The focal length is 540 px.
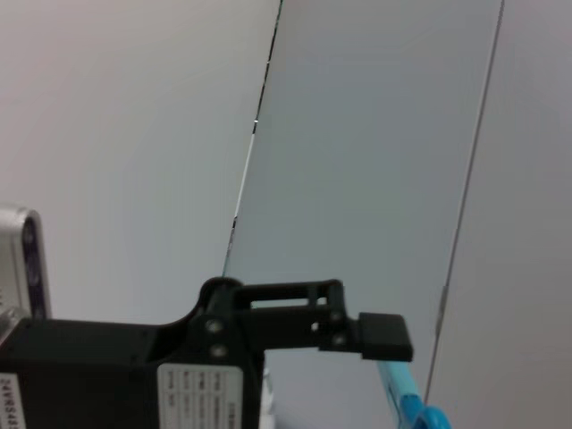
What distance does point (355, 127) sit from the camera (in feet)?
2.233

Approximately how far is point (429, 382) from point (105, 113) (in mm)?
515

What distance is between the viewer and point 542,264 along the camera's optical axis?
46.7 centimetres

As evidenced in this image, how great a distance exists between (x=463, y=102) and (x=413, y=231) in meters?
0.143

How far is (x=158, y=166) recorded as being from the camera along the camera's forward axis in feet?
2.508

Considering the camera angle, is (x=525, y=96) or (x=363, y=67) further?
(x=363, y=67)

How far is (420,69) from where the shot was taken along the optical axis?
0.617 meters

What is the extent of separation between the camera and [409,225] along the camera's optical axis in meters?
0.584

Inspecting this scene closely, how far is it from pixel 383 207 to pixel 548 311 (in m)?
0.214

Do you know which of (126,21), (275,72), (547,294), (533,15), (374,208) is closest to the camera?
(547,294)

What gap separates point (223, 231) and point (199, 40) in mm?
284

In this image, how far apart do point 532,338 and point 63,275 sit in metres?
0.555

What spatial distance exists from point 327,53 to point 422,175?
26.5 cm

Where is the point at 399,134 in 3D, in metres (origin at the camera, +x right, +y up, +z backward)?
(0.123, 0.093, -0.622)

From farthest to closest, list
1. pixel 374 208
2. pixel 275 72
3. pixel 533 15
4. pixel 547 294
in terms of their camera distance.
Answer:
pixel 275 72
pixel 374 208
pixel 533 15
pixel 547 294

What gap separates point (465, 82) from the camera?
56.6 cm

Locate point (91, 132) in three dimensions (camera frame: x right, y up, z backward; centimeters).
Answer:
(-26.0, 10.8, -70.8)

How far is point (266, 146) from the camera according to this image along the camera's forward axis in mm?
827

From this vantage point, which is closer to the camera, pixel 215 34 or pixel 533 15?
pixel 533 15

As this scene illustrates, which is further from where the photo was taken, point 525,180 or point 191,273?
point 191,273

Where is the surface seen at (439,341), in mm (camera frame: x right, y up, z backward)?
(143, -123, -530)

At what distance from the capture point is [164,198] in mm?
775

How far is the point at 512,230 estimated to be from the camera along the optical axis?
1.622ft
